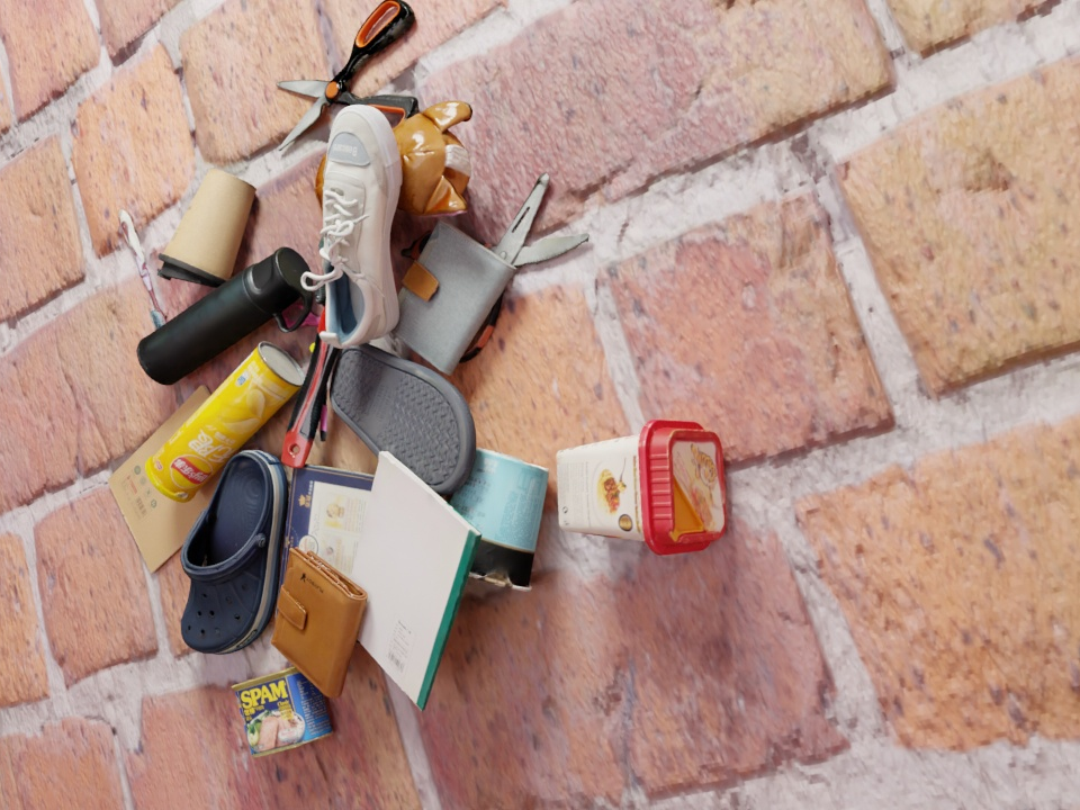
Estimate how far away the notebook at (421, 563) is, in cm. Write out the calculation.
Edges: (384, 451), (420, 708)
Physical span across the line of sight ~ 25.2 cm
Span in pixels = sqrt((420 - 384)**2 + (708 - 451)**2) = 260 px
Focal length ~ 1030 px
Depth = focal length * physical span / span in pixels = 1030 * 25.2 / 260 = 99.8 cm
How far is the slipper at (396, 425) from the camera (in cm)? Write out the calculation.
Edges: (336, 367), (476, 456)
Physical span across the line of sight ~ 17.2 cm
Span in pixels = sqrt((476 - 336)**2 + (456 - 367)**2) = 166 px
Depth = focal length * physical span / span in pixels = 1030 * 17.2 / 166 = 106.7 cm
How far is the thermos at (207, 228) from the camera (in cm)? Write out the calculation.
Edges: (242, 179), (184, 281)
Physical span across the line of sight ~ 14.1 cm
Span in pixels = sqrt((242 - 184)**2 + (281 - 179)**2) = 117 px
Depth = focal length * physical span / span in pixels = 1030 * 14.1 / 117 = 124.1 cm
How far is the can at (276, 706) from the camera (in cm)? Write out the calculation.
Edges: (243, 725), (326, 699)
Physical span across the line of sight ~ 9.7 cm
Span in pixels = sqrt((326 - 243)**2 + (725 - 699)**2) = 87 px
Depth = focal length * physical span / span in pixels = 1030 * 9.7 / 87 = 114.8 cm
